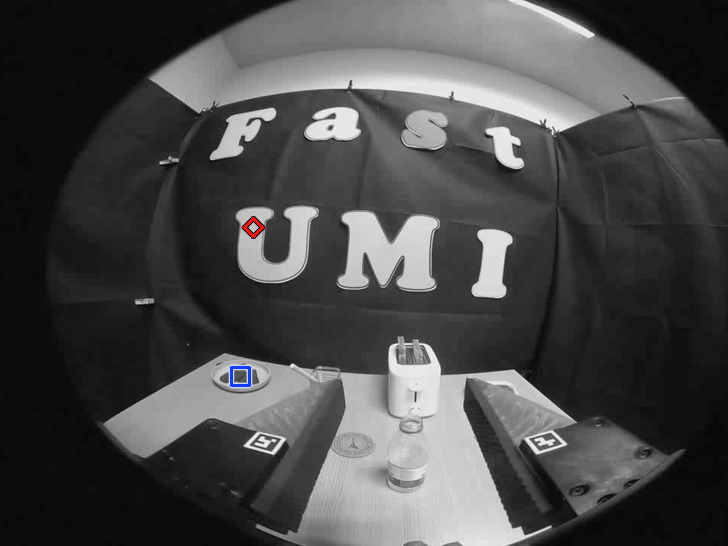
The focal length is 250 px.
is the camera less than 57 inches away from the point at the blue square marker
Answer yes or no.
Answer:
yes
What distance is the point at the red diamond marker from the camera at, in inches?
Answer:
approx. 34.7 inches
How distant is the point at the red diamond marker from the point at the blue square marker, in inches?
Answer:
approx. 23.8 inches
